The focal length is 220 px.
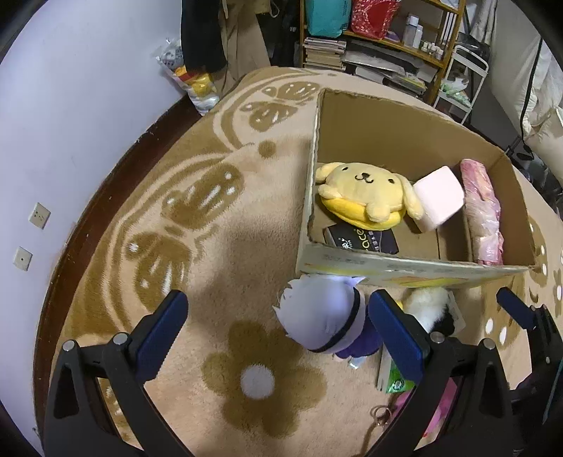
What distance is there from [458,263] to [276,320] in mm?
161

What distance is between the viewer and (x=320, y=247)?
10.4 cm

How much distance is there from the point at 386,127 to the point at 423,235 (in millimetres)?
132

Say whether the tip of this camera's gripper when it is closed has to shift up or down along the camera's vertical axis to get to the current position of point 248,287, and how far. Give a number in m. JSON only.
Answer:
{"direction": "down", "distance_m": 0.022}

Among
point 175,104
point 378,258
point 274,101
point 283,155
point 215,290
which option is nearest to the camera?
point 378,258

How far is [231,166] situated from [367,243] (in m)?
0.187

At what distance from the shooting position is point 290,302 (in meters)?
0.160

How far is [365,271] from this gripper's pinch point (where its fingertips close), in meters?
0.059

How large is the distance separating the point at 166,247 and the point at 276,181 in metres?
0.151

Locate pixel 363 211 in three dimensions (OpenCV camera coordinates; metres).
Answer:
(0.072, -0.015, 0.173)

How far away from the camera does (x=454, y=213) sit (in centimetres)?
17.2

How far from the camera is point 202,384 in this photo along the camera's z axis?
0.527ft

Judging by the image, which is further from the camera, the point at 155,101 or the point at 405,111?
the point at 155,101

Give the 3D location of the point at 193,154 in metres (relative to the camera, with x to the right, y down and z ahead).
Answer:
(-0.129, -0.114, 0.299)

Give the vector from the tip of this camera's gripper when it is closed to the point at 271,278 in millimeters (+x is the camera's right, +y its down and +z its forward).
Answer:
(-7, 13, 78)

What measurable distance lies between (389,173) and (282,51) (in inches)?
41.17

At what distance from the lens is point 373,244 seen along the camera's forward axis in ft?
0.617

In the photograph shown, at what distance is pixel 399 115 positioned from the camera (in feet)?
0.528

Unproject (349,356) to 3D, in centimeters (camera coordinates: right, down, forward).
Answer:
(6.8, 12.2, 17.5)

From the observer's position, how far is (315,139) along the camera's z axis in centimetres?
12.9

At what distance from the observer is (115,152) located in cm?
76.6

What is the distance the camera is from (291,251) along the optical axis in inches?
8.59

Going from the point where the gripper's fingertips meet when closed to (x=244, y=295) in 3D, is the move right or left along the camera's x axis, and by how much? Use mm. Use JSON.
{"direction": "left", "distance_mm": 33}

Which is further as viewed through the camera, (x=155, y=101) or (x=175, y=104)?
(x=175, y=104)

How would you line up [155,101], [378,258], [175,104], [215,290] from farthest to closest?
[175,104], [155,101], [215,290], [378,258]

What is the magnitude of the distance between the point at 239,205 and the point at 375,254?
0.175 meters

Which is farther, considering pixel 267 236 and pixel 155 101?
pixel 155 101
